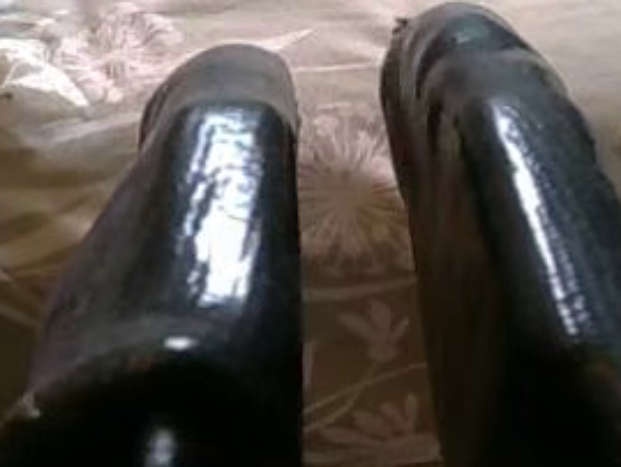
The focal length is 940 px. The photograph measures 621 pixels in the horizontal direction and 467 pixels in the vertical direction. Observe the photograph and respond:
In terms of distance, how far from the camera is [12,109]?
1.254 ft

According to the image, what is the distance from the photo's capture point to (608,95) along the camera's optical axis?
401 millimetres

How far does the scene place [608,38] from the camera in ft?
1.37

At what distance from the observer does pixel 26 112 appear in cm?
38.3

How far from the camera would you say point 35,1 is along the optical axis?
16.79 inches

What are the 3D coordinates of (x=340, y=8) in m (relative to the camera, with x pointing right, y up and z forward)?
(0.014, 0.104, 0.428)

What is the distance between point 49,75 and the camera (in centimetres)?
39.6

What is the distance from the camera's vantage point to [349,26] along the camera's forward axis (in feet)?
1.38

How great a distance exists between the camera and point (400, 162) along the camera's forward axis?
9.6cm

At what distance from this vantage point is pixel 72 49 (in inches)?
16.05
